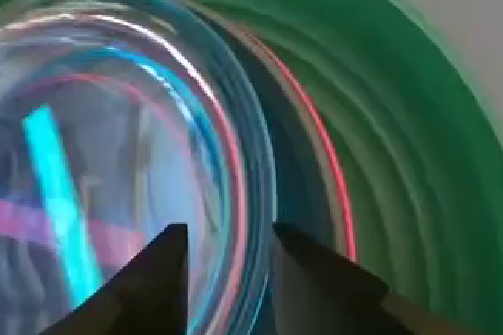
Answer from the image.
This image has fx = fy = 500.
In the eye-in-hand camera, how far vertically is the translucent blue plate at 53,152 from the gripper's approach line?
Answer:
up by 0.2 cm
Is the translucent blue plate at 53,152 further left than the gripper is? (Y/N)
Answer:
Y
